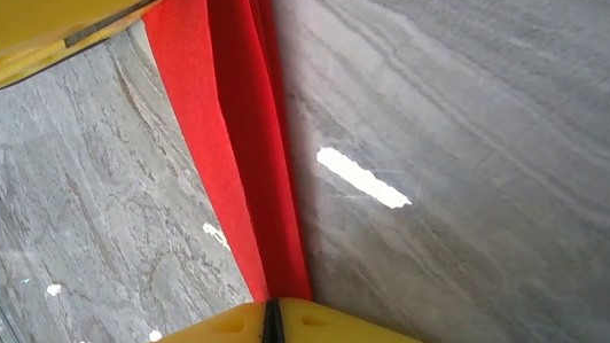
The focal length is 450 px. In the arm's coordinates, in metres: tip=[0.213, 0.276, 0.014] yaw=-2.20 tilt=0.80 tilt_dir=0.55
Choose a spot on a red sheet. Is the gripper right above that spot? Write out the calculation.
Red sheet: at (212, 30)
Where the gripper would land: (285, 313)
Error right in the image ≈ -0.010 m
Error up in the image ≈ 0.060 m
Image right, in the arm's axes = (cos(yaw), sin(yaw)) = (cos(-2.20), sin(-2.20)) = (-0.589, -0.808)
Image up, in the arm's axes = (-sin(yaw), cos(yaw)) = (0.808, -0.589)
Move = error right · image right + error up · image up = -0.010 · (-0.589, -0.808) + 0.060 · (0.808, -0.589) = (0.054, -0.027) m
Target = tip + move = (0.213, 0.276) + (0.054, -0.027) = (0.267, 0.249) m
Length of the move = √(0.054² + (-0.027)²) = 0.060 m
Lined up (within 0.02 m)? 0.060 ≥ 0.02, so no
